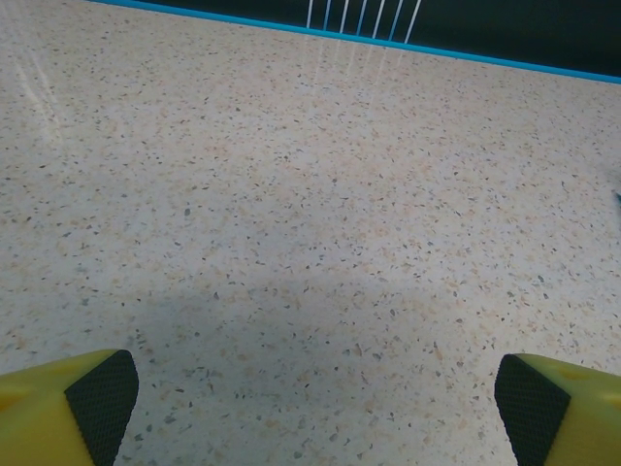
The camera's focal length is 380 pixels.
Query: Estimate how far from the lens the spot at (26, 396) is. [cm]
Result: around 7.0 centimeters
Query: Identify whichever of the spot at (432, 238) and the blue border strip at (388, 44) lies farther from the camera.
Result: the blue border strip at (388, 44)
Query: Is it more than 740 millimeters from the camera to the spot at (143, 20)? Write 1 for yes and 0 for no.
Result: 0
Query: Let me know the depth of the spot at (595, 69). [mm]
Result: around 430 millimeters
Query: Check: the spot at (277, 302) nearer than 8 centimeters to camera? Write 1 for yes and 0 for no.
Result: 0
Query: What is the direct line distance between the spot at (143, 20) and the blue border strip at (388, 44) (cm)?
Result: around 24.2 centimeters
